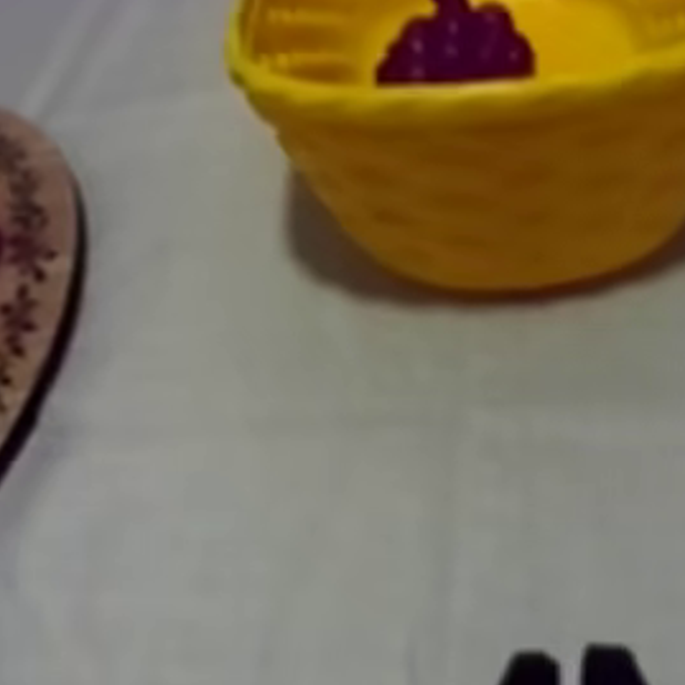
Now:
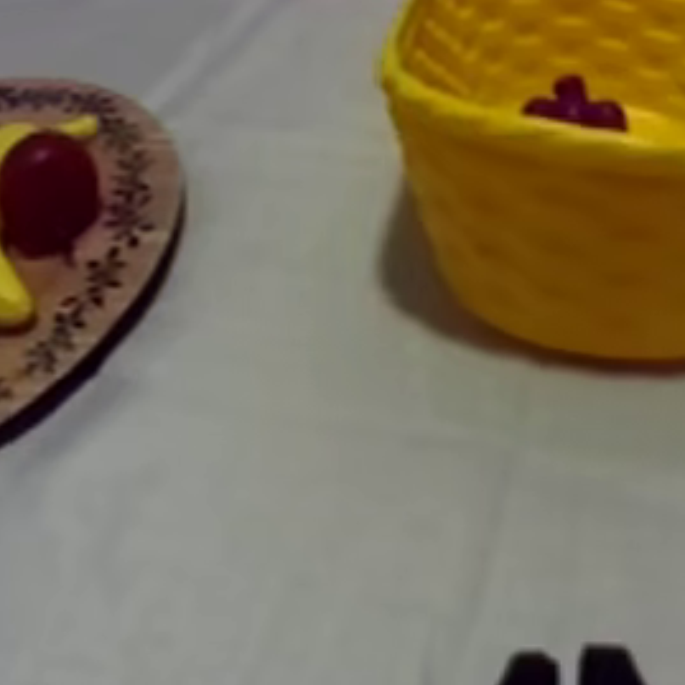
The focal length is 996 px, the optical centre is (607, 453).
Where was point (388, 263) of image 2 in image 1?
[296, 229]
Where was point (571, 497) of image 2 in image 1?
[523, 453]
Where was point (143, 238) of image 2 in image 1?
[49, 268]
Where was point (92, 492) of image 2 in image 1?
[59, 555]
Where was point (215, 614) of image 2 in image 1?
[200, 656]
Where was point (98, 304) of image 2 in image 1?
[18, 354]
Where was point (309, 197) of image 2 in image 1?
[206, 173]
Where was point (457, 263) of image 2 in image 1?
[360, 229]
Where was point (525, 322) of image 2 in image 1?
[444, 273]
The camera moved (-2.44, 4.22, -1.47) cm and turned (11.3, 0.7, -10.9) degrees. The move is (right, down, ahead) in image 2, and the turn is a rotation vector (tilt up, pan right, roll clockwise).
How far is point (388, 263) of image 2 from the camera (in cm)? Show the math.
Same point in image 1: (296, 229)
Lens distortion: too large to triangulate
Depth: about 39.8 cm
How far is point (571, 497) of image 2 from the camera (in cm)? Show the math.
Same point in image 1: (523, 453)
Lens distortion: small
Corrected for the turn = (523, 453) rotated by (-11.3, -0.7, 10.9) degrees = (492, 633)
Shift in y = 633 - 497 = 136 px
Pixels from centre = 633 - 453 = 180 px
Depth = (focal length * move down - pixels from centre * move ahead) / shift = (996 * 4.22 - 180 * (-1.47)) / 136 = (4203.12 - (-264.6)) / 136 = 4467.72 / 136 = 32.9 cm
